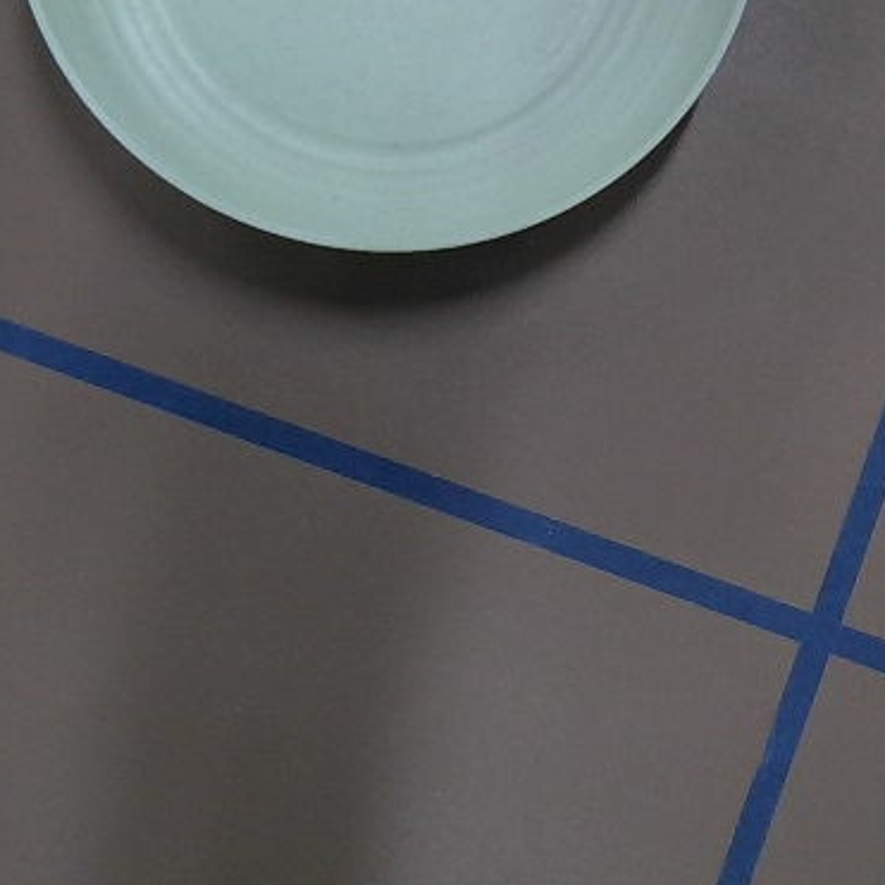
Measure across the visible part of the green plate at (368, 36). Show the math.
True span ≈ 20.3 cm
Opposite edges: (46, 39), (728, 39)
Apparent span = 728 - 46 = 682 px
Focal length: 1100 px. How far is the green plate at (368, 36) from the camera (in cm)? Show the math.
Depth = focal length × true span / apparent span = 1100 × 20.3 / 682 = 32.7 cm
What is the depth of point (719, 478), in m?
0.359
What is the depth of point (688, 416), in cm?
36.0
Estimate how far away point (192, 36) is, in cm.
34.8
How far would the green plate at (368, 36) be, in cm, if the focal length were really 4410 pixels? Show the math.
Depth = focal length × true span / apparent span = 4410 × 20.3 / 682 = 131.3 cm
